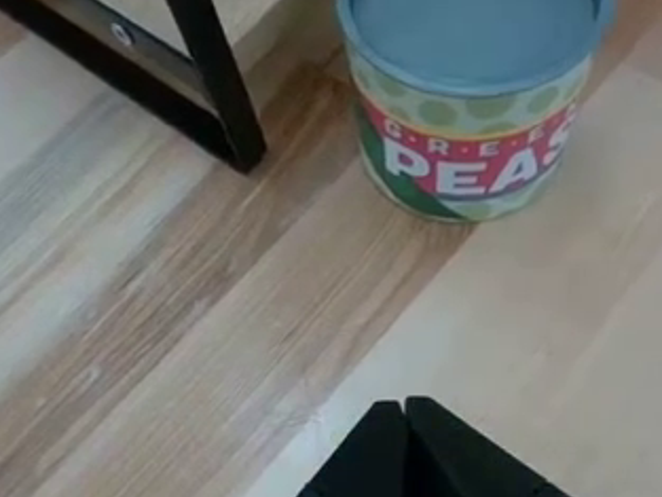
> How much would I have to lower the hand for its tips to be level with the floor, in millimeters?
69 millimeters
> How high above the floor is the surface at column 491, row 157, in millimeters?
32 millimeters
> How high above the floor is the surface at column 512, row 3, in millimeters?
51 millimeters
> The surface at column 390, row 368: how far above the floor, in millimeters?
0 millimeters
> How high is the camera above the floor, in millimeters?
178 millimeters
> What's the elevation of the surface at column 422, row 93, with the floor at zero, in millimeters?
53 millimeters
